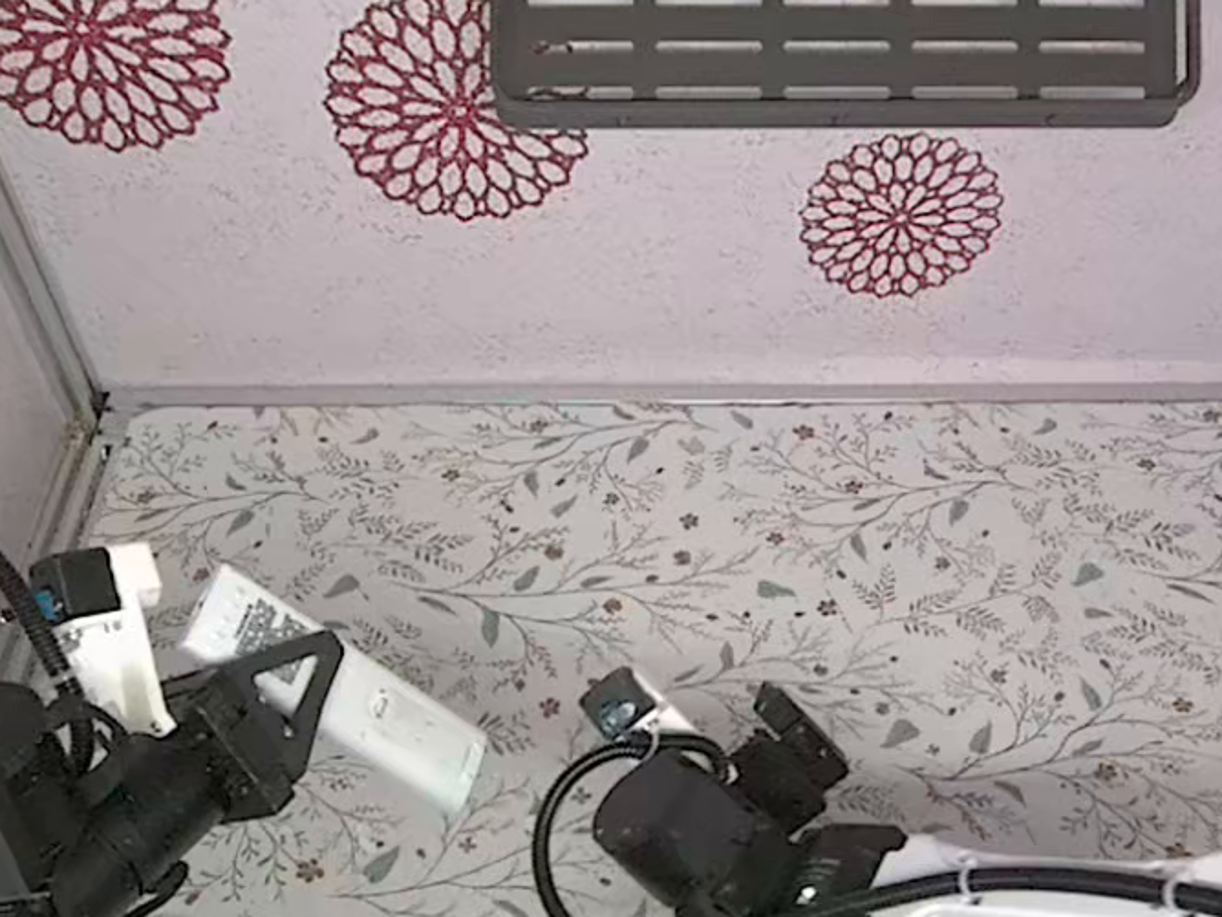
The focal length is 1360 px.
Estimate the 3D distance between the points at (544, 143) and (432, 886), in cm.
57.8
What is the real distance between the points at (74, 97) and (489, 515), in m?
0.45
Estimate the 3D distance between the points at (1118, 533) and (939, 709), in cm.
24.5
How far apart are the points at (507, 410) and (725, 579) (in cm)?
27.1
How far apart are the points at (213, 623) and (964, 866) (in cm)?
37.1
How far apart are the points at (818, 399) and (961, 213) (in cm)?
21.3
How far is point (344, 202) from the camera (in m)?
1.12
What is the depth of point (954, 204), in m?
1.14
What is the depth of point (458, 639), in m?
1.07
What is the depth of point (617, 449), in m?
1.20
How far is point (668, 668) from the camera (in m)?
1.05
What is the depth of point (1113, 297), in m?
1.22
